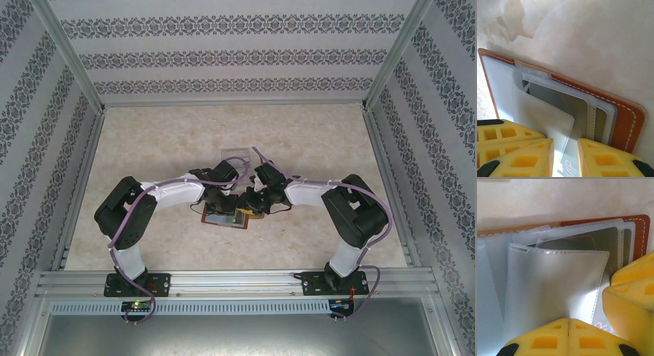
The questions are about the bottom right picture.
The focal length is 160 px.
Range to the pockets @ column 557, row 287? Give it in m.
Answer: 0.084 m
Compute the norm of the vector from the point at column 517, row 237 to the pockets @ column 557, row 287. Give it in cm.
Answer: 3.2 cm
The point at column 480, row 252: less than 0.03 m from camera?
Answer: no
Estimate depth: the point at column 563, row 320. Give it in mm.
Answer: 86 mm
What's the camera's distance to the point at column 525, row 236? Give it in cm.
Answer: 7.7 cm
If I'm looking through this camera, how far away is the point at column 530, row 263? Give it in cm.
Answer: 7.6 cm
